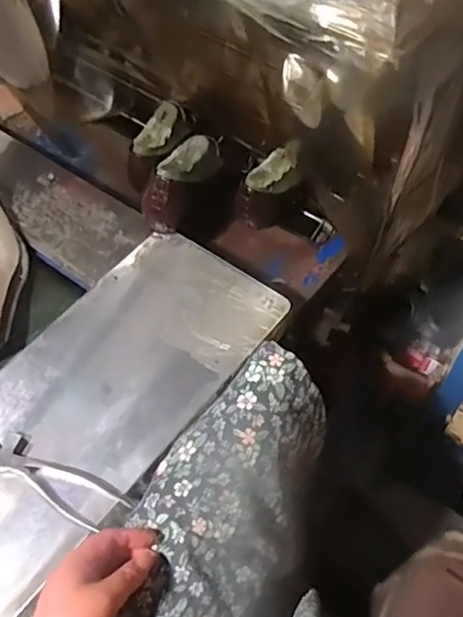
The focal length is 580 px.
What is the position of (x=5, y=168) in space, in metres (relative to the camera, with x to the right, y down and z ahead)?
(-0.411, -0.251, 1.101)

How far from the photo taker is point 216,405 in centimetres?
60.6

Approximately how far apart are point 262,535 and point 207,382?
180mm

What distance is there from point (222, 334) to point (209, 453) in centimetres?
17.1

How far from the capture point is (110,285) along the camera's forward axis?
2.446 feet

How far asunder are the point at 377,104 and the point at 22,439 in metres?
0.532

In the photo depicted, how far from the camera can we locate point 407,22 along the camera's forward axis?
0.497 m

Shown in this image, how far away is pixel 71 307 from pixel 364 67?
0.436 m

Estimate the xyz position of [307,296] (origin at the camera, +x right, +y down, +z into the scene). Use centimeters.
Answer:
(10.7, -1.5, 79.9)

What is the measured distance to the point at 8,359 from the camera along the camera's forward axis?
0.696m

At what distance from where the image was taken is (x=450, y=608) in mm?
559

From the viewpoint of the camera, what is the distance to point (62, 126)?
1015 millimetres

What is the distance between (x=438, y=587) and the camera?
59.1 centimetres

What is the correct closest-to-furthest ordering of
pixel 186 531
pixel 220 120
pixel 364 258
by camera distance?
pixel 186 531
pixel 364 258
pixel 220 120

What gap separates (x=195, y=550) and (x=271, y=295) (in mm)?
317

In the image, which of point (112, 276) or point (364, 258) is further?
point (364, 258)

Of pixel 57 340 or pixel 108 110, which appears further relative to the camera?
pixel 108 110

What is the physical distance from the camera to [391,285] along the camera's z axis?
127.1 centimetres

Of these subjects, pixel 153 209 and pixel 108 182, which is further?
pixel 108 182

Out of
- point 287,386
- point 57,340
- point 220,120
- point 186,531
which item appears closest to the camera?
point 186,531

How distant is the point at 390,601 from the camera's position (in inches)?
24.15

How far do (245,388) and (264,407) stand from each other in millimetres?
30

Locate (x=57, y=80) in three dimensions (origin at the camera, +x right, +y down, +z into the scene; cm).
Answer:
(-28.5, -37.4, 100.1)
